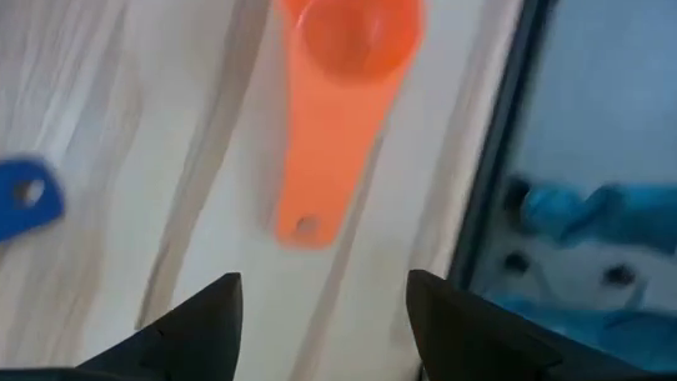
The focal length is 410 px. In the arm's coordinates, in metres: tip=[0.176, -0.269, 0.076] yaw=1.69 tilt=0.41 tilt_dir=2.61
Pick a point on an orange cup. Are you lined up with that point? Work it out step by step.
Orange cup: at (345, 65)
Going straight down, the gripper lands at: (263, 254)
Gap right in the image: about 0.032 m
Gap up in the image: about 0.084 m
Image right, in the arm's axes = (cos(yaw), sin(yaw)) = (cos(1.69), sin(1.69)) = (-0.119, 0.993)
Image up, in the arm's axes = (-sin(yaw), cos(yaw)) = (-0.993, -0.119)
Move = gap right * image right + gap up * image up = 0.032 * (-0.119, 0.993) + 0.084 * (-0.993, -0.119) = (-0.087, 0.022) m
Target = tip + move = (0.176, -0.269) + (-0.087, 0.022) = (0.089, -0.247) m
Length of the move = sqrt((-0.087)^2 + 0.022^2) = 0.090 m
Lined up (within 0.02 m)? 0.090 >= 0.02, so no
